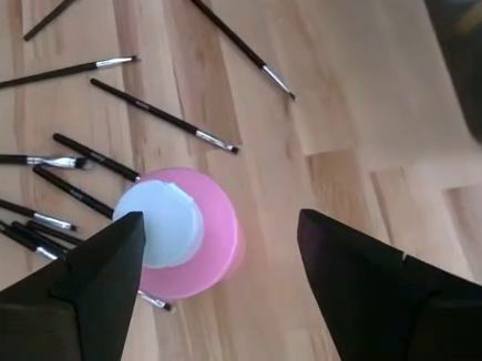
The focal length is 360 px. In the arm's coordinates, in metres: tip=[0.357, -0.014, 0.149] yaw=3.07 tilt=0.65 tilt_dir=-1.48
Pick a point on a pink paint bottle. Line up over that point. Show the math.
Pink paint bottle: pixel (170, 228)
Where the gripper would land: (234, 248)
Gap right in the image ≈ -0.019 m
Gap up in the image ≈ -0.001 m
Image right, in the arm's axes = (cos(yaw), sin(yaw)) = (cos(3.07), sin(3.07)) = (-0.997, 0.072)
Image up, in the arm's axes = (-sin(yaw), cos(yaw)) = (-0.072, -0.997)
Move = gap right · image right + gap up · image up = -0.019 · (-0.997, 0.072) + (-0.001) · (-0.072, -0.997) = (0.019, 0.000) m
New position = tip + move = (0.357, -0.014) + (0.019, 0.000) = (0.376, -0.014) m
Length of the move = √(0.019² + 0.000²) = 0.019 m
Already lined up (within 0.02 m)? 0.019 < 0.02, so yes
